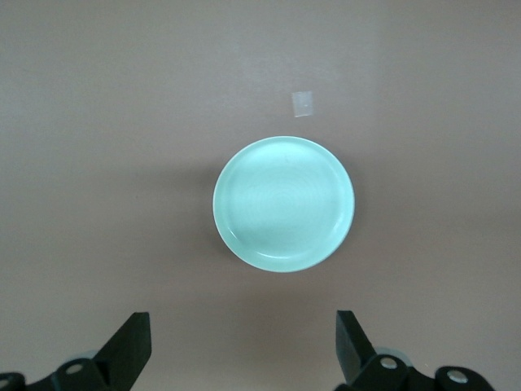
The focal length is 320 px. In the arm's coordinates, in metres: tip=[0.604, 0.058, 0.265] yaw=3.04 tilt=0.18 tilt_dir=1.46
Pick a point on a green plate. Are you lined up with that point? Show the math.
Green plate: pixel (285, 195)
Spot straight below the gripper: (255, 192)
Error right in the picture ≈ 0.041 m
Error up in the picture ≈ -0.005 m
Picture right, in the arm's axes = (cos(yaw), sin(yaw)) = (cos(3.04), sin(3.04)) = (-0.995, 0.101)
Picture up, in the arm's axes = (-sin(yaw), cos(yaw)) = (-0.101, -0.995)
Move = error right × picture right + error up × picture up = 0.041 × (-0.995, 0.101) + (-0.005) × (-0.101, -0.995) = (-0.040, 0.009) m
Goal = tip + move = (0.604, 0.058) + (-0.040, 0.009) = (0.564, 0.067) m
Length of the move = √((-0.040)² + 0.009²) = 0.041 m
Lined up (within 0.02 m)? 0.041 ≥ 0.02, so no
